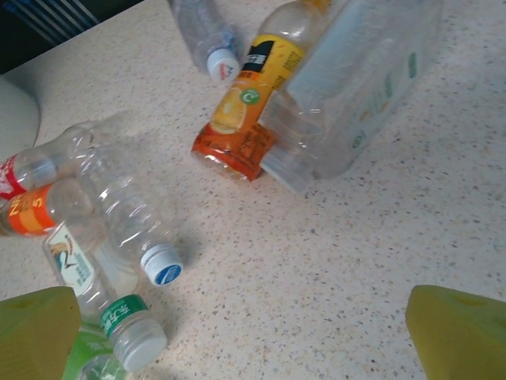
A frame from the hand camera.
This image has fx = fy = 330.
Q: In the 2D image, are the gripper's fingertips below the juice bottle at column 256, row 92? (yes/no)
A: yes
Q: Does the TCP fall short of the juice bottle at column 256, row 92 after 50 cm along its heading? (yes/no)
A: no
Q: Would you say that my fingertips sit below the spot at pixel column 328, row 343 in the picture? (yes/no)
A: no
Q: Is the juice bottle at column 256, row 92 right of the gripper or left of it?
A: right
